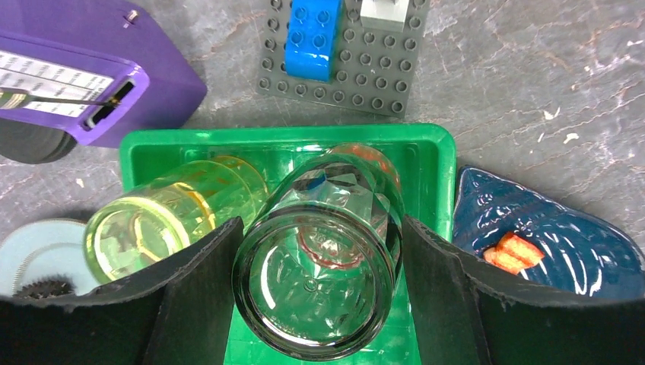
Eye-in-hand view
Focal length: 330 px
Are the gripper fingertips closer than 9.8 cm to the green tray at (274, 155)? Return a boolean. false
